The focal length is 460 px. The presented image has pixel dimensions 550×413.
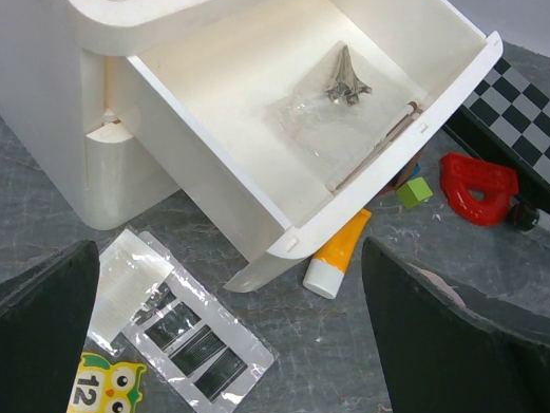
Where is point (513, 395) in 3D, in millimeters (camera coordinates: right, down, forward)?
(36, 29, 73)

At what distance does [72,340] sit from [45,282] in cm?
2.5

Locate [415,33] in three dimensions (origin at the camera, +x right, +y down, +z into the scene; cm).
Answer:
(11.2, -13.9, 37.2)

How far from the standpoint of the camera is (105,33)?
0.207 metres

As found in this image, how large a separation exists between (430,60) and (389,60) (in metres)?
0.034

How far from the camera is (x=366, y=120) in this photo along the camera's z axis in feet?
1.151

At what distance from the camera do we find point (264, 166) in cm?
30.4

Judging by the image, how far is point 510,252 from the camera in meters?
0.568

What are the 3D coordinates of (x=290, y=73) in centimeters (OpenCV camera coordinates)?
(1.1, -10.2, 34.8)

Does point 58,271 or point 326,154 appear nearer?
point 58,271

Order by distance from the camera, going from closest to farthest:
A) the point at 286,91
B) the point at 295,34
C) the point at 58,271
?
the point at 58,271
the point at 286,91
the point at 295,34

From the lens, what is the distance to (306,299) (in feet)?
1.483

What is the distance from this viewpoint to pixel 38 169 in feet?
1.363

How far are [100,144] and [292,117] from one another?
13.3 cm

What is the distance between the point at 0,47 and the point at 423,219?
45.8cm

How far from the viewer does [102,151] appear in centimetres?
29.4

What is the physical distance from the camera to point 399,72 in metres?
0.392

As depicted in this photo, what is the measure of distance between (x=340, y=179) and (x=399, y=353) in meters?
0.206

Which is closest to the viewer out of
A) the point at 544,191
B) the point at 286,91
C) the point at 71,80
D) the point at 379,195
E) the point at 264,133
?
the point at 71,80

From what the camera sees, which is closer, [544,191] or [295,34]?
[295,34]

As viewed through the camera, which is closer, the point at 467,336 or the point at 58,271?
the point at 467,336

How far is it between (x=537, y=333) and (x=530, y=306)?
1.742ft

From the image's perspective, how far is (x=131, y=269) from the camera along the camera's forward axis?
0.401 m
